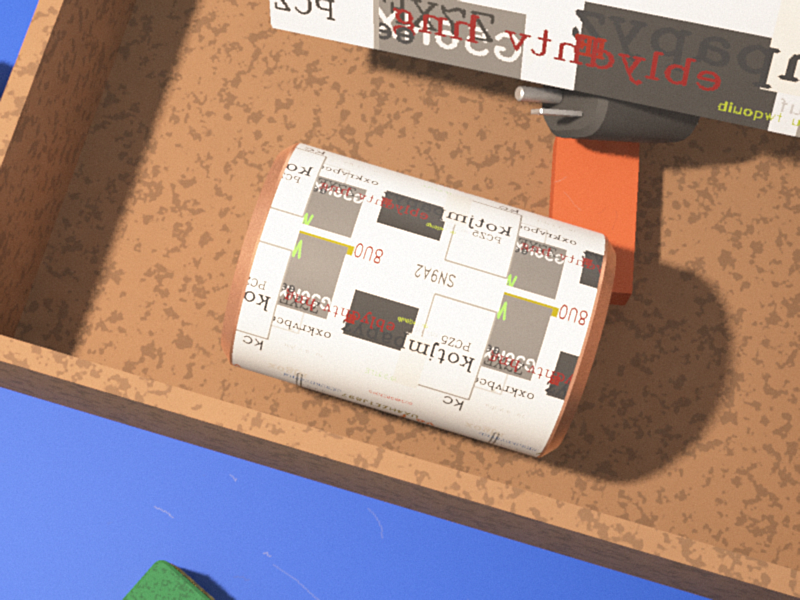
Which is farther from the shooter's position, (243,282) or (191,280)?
(191,280)

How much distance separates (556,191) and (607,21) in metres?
0.09

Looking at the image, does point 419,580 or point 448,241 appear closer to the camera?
point 448,241

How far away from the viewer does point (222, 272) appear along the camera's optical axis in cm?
54.6

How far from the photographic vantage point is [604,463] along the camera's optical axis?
1.736 feet

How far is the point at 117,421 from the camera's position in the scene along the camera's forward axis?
1.751 feet

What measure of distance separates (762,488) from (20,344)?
251 millimetres

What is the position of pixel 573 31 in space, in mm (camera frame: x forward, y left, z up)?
(468, -53, 81)

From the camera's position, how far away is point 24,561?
1.722 ft

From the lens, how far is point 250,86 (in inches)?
22.13

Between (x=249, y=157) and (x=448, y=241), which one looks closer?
(x=448, y=241)

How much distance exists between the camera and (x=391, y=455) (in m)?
0.46

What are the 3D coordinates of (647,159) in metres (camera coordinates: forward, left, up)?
(0.555, -0.089, 0.050)

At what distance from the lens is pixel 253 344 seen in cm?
46.9

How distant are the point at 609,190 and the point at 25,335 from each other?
0.21m

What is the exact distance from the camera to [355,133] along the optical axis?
1.830 ft

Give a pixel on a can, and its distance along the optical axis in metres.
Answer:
(418, 300), 0.456 metres

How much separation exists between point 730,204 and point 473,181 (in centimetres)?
9.2
